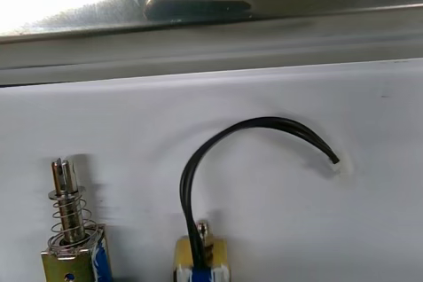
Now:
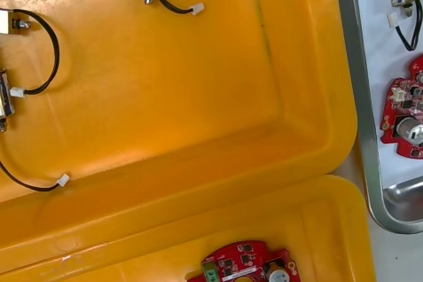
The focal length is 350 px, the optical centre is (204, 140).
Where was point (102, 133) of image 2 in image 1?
out of view
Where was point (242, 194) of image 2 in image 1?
out of view
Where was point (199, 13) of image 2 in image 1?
out of view
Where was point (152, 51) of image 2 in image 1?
out of view
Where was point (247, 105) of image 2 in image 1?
out of view
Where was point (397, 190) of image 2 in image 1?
out of view
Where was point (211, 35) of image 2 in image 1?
out of view
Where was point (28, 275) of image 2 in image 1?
out of view
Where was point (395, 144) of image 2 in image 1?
out of view
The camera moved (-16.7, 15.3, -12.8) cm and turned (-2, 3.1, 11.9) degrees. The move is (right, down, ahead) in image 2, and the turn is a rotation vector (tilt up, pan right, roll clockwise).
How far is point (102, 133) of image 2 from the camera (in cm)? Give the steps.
Same point in image 1: out of view, so can't triangulate
Depth by eye: about 24.1 cm
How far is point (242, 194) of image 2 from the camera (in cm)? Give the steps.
Same point in image 1: out of view, so can't triangulate
Depth by eye: about 19.4 cm
